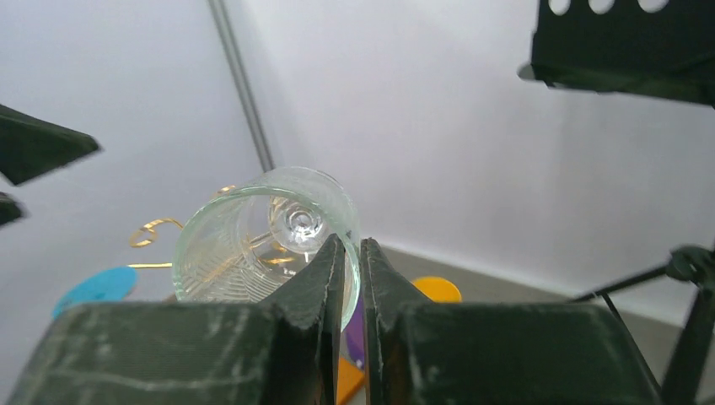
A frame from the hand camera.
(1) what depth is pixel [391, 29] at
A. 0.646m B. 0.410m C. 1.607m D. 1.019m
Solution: A
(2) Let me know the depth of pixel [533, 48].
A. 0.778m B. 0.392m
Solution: B
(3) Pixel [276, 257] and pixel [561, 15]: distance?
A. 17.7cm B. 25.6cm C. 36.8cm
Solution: C
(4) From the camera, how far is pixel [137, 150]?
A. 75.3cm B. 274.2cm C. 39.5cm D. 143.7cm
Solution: A
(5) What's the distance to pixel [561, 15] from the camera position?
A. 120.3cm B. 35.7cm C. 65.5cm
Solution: B
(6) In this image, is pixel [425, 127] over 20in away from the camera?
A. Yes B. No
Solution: A
